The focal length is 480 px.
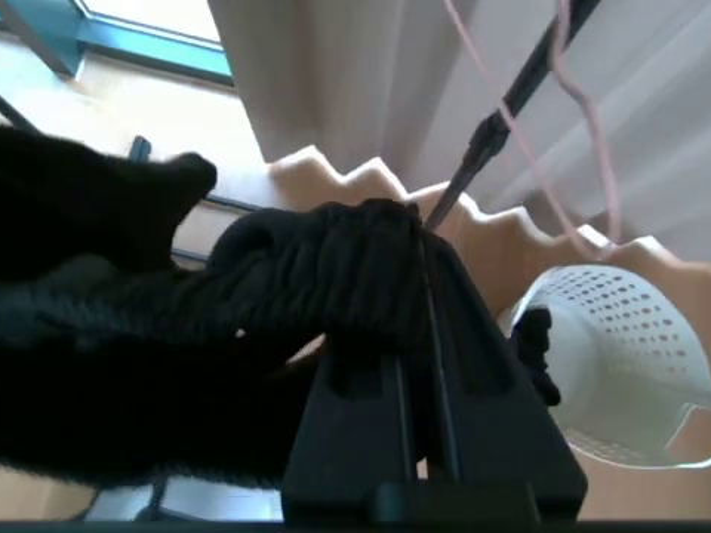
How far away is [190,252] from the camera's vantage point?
1261 mm

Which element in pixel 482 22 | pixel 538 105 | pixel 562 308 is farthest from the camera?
pixel 562 308

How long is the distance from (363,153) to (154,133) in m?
0.580

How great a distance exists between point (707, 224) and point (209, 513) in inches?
49.18

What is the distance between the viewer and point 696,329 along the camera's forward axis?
4.276 feet

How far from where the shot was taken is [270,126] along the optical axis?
1119 millimetres

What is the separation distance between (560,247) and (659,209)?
1.000ft

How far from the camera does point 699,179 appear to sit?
89.8 cm

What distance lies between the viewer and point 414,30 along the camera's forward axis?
0.772 m

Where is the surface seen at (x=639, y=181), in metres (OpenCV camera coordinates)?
(0.583, -0.175, 0.969)

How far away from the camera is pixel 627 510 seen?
47.88 inches

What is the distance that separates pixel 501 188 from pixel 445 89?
0.373m

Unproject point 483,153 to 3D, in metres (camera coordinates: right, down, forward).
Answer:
(0.137, -0.121, 0.510)

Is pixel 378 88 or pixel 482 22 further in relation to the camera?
pixel 378 88

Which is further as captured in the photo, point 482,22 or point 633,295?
point 633,295

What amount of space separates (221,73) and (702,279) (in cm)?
145.0

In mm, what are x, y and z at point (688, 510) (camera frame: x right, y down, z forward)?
(868, 636, 1222)

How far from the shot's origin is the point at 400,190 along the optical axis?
133.6 centimetres

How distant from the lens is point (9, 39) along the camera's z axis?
4.424 ft

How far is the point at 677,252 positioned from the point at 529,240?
0.396 m

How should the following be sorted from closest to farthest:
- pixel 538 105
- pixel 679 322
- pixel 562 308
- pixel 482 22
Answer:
pixel 482 22, pixel 538 105, pixel 679 322, pixel 562 308

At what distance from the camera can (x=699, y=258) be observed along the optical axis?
4.206 ft

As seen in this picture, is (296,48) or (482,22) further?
(296,48)
